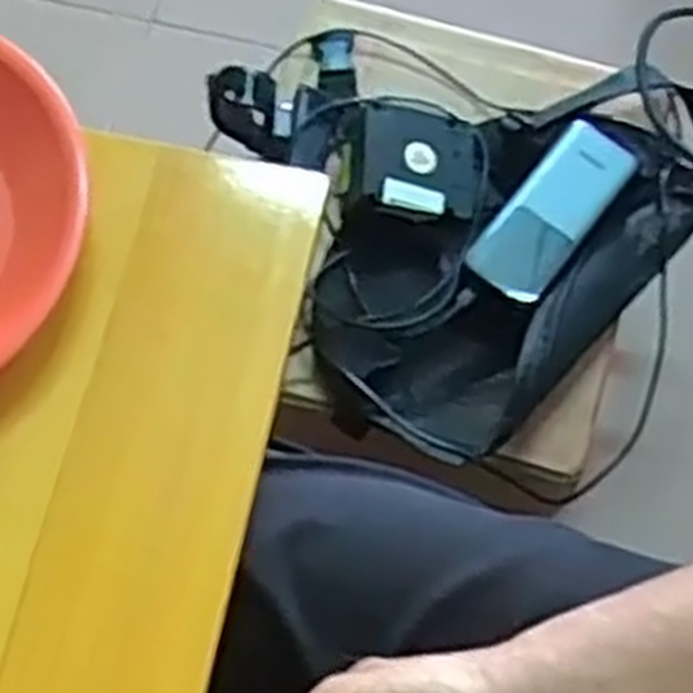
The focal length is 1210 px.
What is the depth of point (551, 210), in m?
0.75
